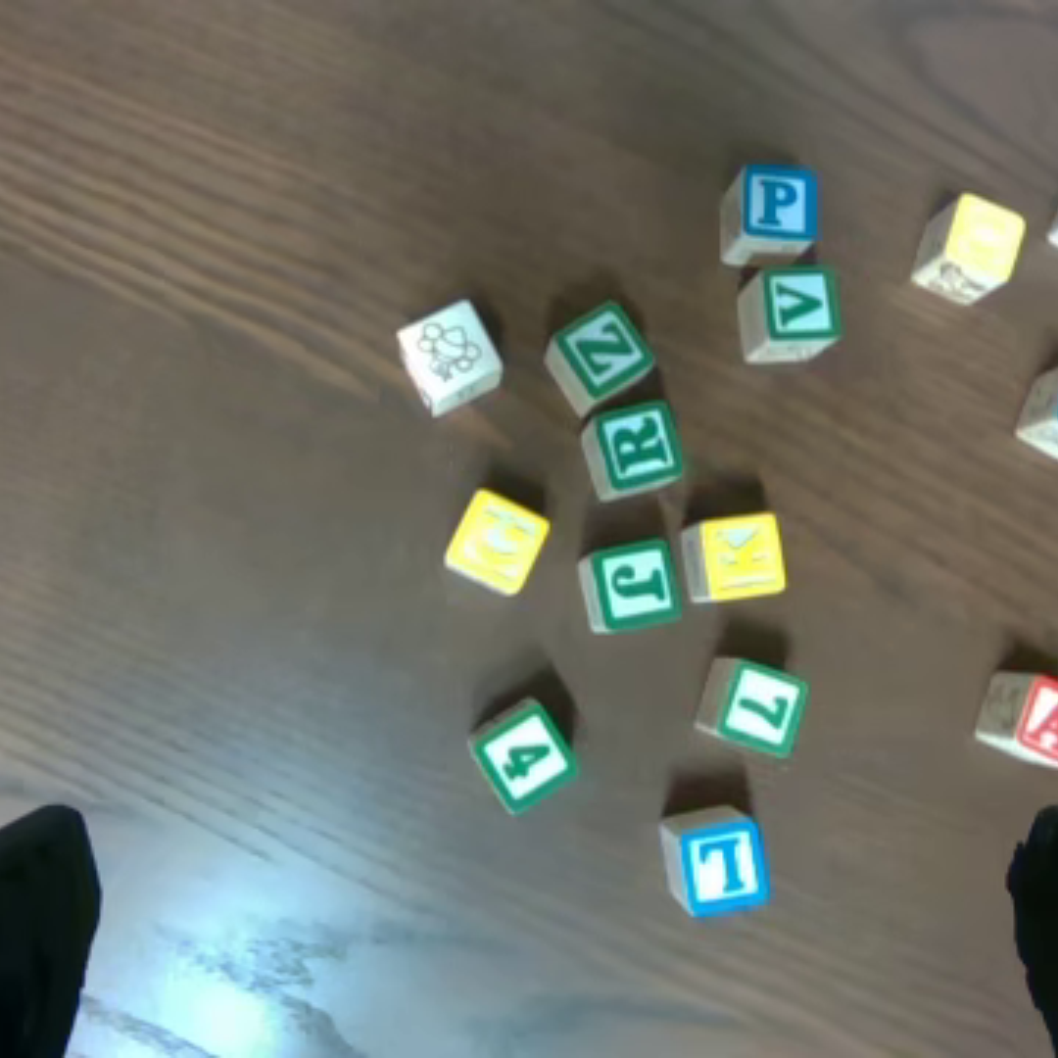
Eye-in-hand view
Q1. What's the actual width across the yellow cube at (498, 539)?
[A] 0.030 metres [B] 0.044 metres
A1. [A]

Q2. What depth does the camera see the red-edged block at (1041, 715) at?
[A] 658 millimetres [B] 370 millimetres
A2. [B]

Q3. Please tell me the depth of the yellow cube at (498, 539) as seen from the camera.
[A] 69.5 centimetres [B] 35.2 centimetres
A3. [B]

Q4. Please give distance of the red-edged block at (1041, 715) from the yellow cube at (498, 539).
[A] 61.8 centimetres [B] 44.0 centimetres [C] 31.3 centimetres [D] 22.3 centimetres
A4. [D]

